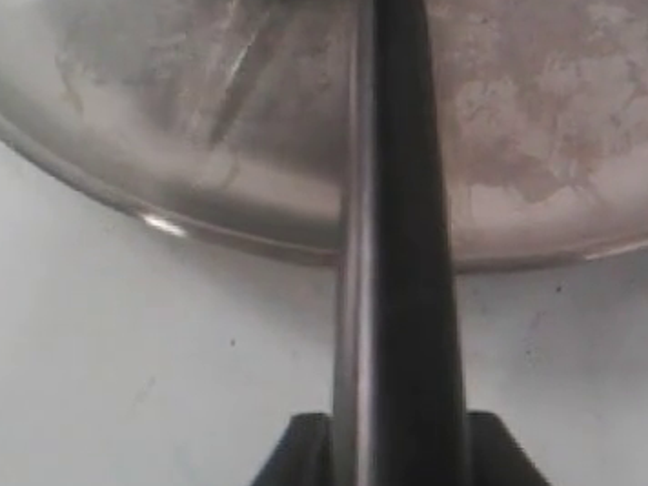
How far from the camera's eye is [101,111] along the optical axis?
0.196 meters

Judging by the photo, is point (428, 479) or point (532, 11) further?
point (532, 11)

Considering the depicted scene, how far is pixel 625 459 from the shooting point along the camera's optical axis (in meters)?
0.158

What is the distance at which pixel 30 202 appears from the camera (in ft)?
0.666

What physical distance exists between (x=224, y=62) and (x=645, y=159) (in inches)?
3.66

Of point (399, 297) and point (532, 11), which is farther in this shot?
point (532, 11)

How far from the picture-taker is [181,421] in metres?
0.172

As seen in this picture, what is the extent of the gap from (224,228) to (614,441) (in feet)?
0.275

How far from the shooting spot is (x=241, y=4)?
0.690 ft

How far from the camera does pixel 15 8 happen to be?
0.690 ft

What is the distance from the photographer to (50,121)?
19.3 cm

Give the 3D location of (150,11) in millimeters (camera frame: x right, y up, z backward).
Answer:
(-39, 53, -211)

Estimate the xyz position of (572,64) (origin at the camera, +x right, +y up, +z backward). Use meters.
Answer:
(0.055, 0.040, -0.199)

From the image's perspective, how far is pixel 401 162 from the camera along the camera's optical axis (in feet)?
0.374

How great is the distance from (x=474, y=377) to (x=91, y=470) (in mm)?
74

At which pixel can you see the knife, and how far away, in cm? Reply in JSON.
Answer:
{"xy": [395, 199], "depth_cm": 11.1}

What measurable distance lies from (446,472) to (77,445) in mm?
102
